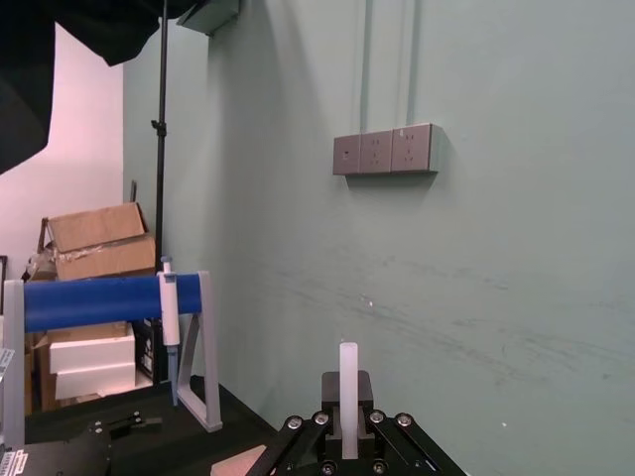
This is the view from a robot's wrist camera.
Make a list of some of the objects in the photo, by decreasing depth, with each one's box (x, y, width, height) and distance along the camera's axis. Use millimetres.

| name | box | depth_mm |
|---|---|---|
| brown cardboard box | [28, 269, 29, 13] | 1869 |
| brown cardboard box | [56, 235, 99, 46] | 1721 |
| brown cardboard box | [48, 202, 98, 51] | 1625 |
| white foam box | [56, 359, 79, 41] | 1585 |
| white foam box | [50, 324, 85, 50] | 1549 |
| black cloth | [0, 0, 197, 174] | 1182 |
| wall power socket | [332, 134, 29, 42] | 872 |
| wall power socket | [359, 130, 34, 44] | 807 |
| wall power socket | [391, 124, 47, 49] | 737 |
| blue pipette stand | [0, 272, 222, 174] | 537 |

